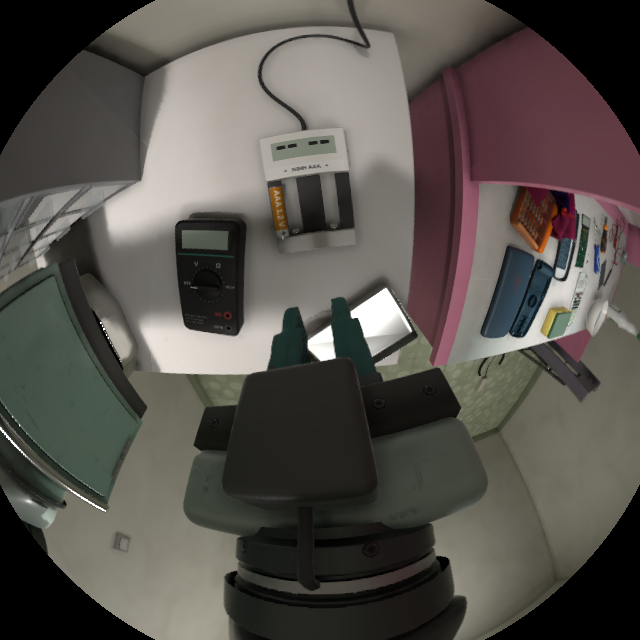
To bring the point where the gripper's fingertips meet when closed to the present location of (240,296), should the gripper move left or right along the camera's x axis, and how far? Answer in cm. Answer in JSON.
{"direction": "left", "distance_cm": 7.7}

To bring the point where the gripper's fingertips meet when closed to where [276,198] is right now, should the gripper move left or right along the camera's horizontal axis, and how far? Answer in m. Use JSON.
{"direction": "left", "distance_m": 0.033}

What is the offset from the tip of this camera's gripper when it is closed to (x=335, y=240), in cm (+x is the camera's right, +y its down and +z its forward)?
(1.4, -6.6, 1.6)

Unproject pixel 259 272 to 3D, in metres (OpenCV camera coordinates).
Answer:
(-0.060, -0.047, 0.206)

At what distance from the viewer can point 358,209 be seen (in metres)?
0.179

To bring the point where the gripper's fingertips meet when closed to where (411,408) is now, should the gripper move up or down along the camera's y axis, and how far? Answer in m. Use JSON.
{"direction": "down", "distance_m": 0.029}

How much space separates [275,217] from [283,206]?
0.011m

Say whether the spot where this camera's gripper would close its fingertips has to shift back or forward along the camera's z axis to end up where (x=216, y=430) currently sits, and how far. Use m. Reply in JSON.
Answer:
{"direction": "back", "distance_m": 0.091}

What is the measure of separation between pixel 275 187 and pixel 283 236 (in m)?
0.041

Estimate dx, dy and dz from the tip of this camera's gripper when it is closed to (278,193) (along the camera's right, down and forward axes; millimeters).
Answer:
(-31, -98, -10)

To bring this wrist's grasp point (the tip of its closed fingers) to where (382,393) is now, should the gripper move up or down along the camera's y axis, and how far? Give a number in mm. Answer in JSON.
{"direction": "down", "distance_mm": 26}

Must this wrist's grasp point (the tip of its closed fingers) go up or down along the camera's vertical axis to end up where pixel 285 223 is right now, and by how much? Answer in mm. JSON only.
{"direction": "up", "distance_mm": 76}

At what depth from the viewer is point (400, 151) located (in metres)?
0.149

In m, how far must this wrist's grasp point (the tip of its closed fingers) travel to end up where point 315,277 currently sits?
0.067

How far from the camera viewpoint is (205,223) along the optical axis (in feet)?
0.513

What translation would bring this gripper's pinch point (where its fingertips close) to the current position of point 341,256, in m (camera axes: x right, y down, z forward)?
(0.022, -0.060, 0.043)

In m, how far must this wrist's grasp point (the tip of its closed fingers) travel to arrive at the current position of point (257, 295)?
0.091

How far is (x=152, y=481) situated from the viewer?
2.021 ft

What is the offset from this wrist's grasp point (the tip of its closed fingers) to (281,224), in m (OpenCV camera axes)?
(-0.030, -0.075, 0.002)
